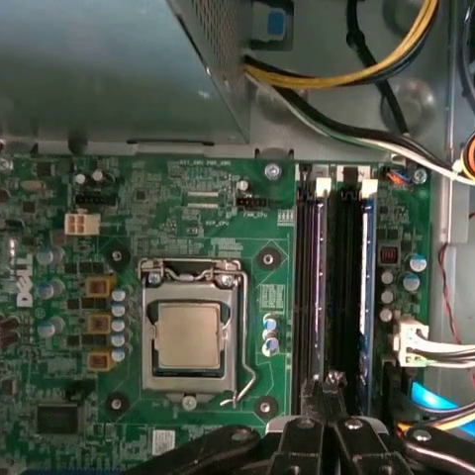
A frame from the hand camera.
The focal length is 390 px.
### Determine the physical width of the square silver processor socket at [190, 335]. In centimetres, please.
3.2 centimetres or so.

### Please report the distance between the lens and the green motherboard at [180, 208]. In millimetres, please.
Depth: 194 millimetres.

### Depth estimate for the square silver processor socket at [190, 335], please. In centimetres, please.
The camera is 19.0 centimetres from the square silver processor socket at [190, 335].

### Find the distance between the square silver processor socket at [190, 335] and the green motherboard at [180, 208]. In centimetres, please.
roughly 6.3 centimetres

